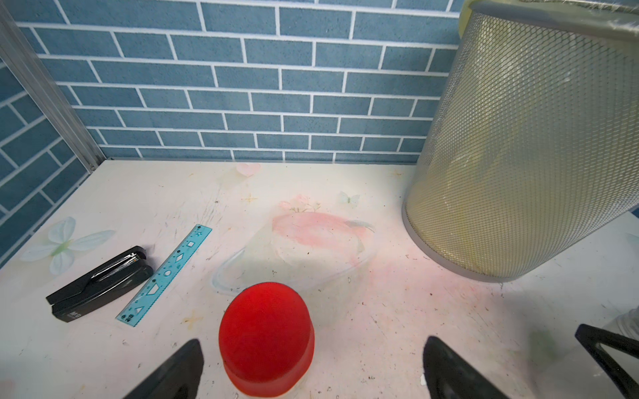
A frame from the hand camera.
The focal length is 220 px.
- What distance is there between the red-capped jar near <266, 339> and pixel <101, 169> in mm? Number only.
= 539
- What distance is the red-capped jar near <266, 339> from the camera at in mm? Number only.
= 151
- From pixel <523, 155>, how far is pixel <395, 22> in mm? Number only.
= 297
